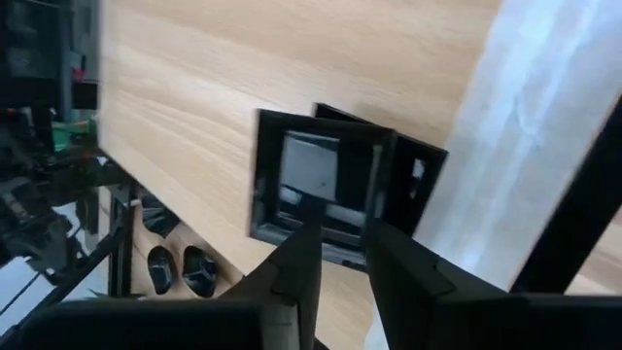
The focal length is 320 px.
1. Is the small square plate at column 321, row 187 at a distance of less than 0.015 m from the tips of the gripper fingers? True or false?
False
